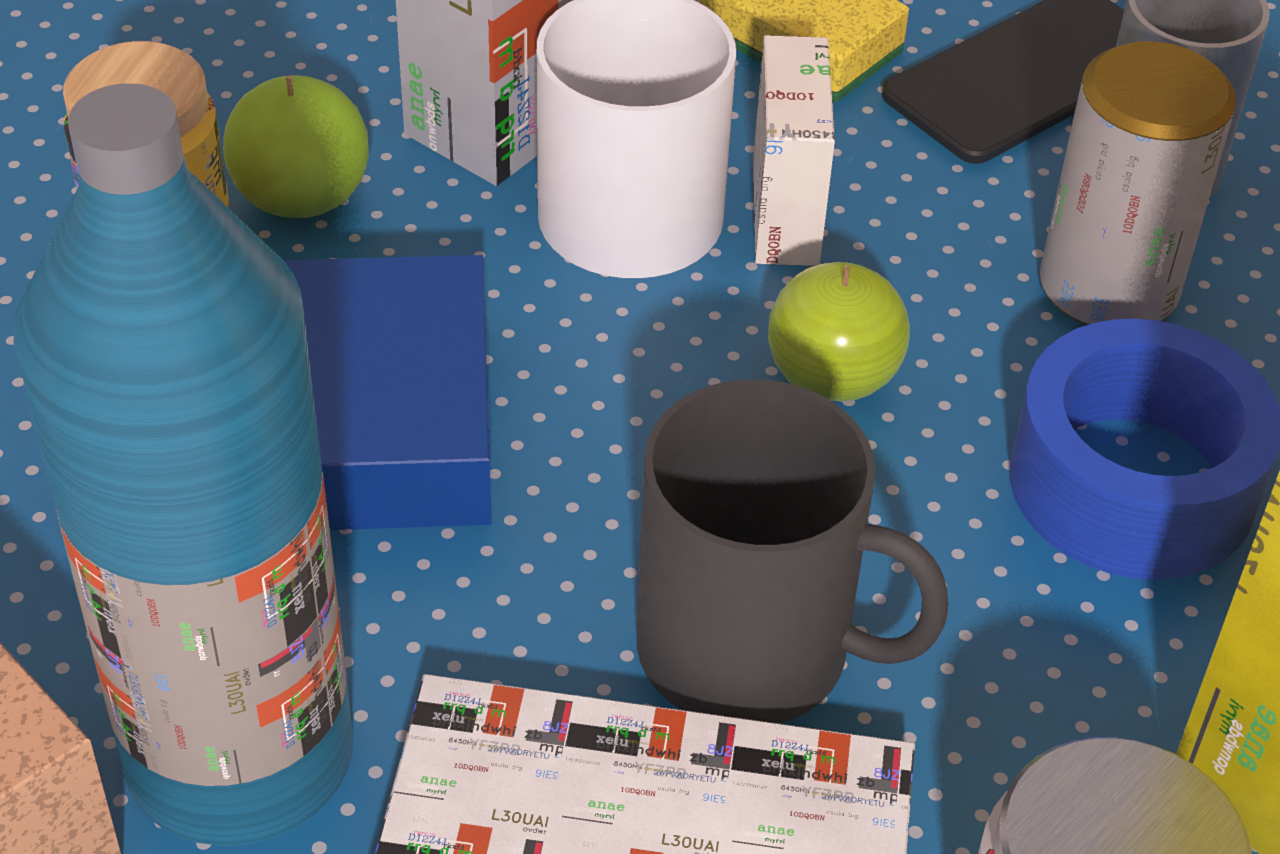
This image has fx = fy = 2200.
For the mug @ (x=763, y=598) and the can @ (x=1135, y=182), which is farther from the camera?
Answer:
the can
How far is it from the mug @ (x=763, y=598) over to the can @ (x=1135, y=182)?
Answer:
about 280 millimeters
At what distance from the camera does the spot at pixel (x=581, y=248) appear?
Answer:
about 1026 millimeters
How much larger is the depth of the spot at pixel (x=979, y=251) than that of the spot at pixel (x=793, y=655)?
Answer:
about 221 millimeters
